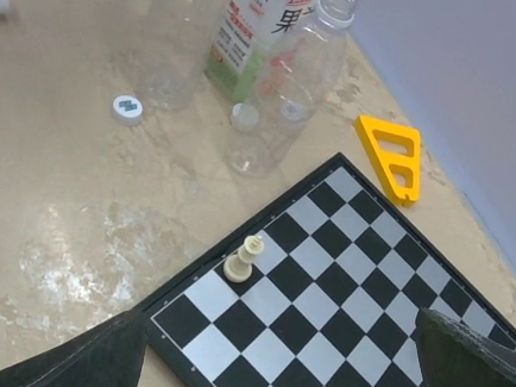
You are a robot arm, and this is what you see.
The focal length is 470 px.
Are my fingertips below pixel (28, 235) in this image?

Yes.

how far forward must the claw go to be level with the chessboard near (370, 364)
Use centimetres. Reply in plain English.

Along the tool axis, the chessboard near (370, 364) sits beyond the tool tip by 12.6 cm.

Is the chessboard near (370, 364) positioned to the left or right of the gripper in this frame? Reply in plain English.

To center on the chessboard near (370, 364), the arm must translate right.

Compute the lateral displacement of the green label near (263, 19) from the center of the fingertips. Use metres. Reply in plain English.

Measured sideways from the fingers, the position of the green label near (263, 19) is 0.019 m left.

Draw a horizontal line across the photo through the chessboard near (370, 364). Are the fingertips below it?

No.

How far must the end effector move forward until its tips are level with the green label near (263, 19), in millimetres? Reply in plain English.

Along the tool axis, the green label near (263, 19) sits beyond the tool tip by 390 mm.

